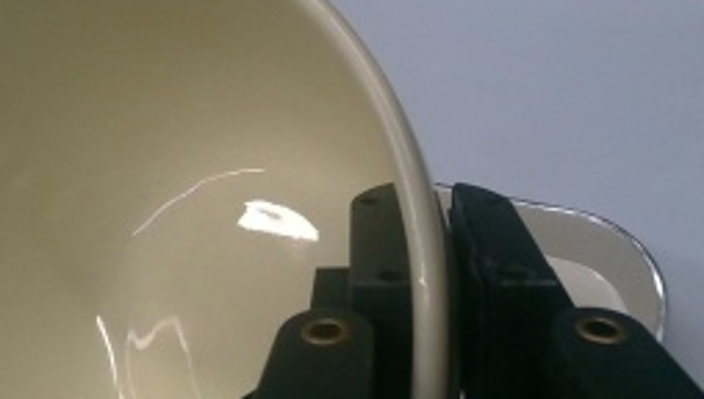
Please tell me the depth of pixel (491,314) as seen from the camera. [meters]
=> 0.073 m
distance from camera to pixel (478,342), in meters?
=> 0.075 m
What is the depth separation between pixel (433,286) and pixel (65,123), the farther of the two, in meters?
=> 0.086 m
Distance, the bowl seen at (65,250) to pixel (433,286), in meters?
=> 0.129 m
In terms of depth, which comes first from the camera: the bowl seen at (65,250) or pixel (558,162)?
=> the bowl seen at (65,250)
how far away is pixel (541,231) from the camera in this shot
[meters]
=> 0.199 m
